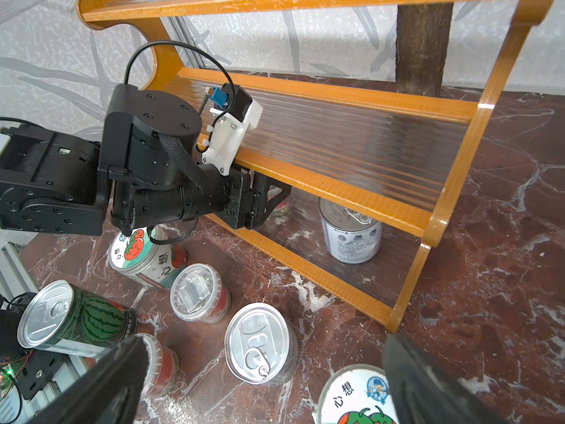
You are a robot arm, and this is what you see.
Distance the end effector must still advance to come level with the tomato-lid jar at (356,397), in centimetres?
5.6 cm

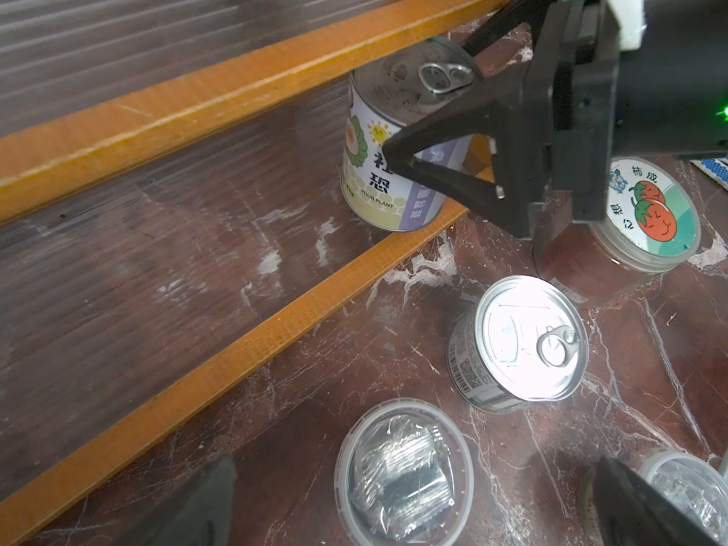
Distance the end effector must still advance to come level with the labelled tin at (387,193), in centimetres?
14.9 cm

